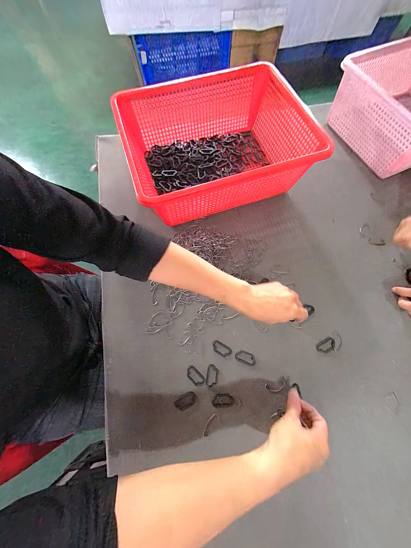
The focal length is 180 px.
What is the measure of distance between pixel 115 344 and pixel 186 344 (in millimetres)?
138

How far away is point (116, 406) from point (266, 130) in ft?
2.338

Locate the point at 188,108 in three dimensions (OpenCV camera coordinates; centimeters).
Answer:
(-4.1, -40.4, 43.5)

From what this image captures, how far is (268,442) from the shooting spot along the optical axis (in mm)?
239

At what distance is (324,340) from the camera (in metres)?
0.347

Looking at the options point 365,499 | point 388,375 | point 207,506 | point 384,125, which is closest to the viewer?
point 207,506

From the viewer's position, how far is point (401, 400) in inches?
12.37

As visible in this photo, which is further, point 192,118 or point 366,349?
point 192,118

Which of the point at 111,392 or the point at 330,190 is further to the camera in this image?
the point at 330,190

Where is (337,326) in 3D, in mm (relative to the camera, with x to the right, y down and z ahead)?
(261, 104, 353)

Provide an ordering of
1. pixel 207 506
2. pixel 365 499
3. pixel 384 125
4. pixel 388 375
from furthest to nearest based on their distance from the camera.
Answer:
pixel 384 125 > pixel 388 375 > pixel 365 499 > pixel 207 506

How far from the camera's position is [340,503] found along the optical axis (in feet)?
0.906

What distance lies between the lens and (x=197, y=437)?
30.1 centimetres

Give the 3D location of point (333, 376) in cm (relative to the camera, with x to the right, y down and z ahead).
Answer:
(23.7, 19.0, 33.0)

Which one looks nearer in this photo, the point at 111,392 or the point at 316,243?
the point at 111,392

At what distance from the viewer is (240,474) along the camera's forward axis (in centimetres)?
21.6

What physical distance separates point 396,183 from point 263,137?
376 millimetres

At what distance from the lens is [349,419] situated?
0.308 m

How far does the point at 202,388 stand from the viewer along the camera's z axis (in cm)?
32.2

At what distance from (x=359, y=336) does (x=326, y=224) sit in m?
0.254

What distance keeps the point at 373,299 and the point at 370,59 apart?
2.100 feet

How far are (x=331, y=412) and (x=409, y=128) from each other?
587mm

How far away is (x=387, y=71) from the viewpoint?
1.713ft
